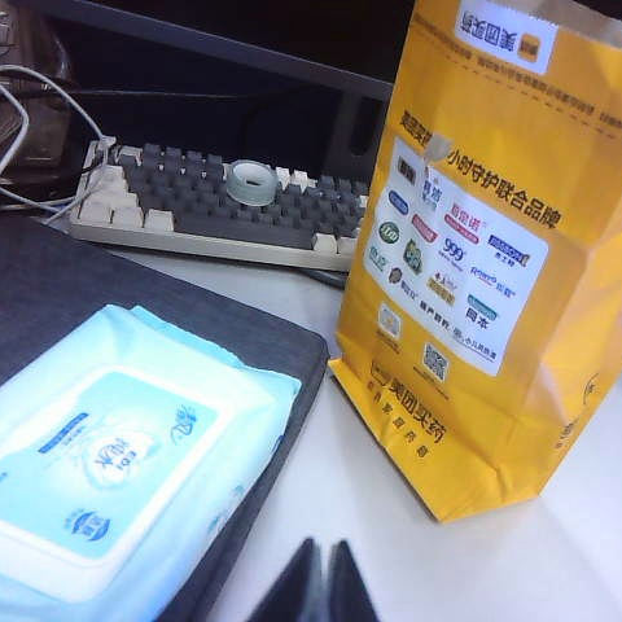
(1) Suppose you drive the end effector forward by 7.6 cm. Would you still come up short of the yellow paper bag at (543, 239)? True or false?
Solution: True.
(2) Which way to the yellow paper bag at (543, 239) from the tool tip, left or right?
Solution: right
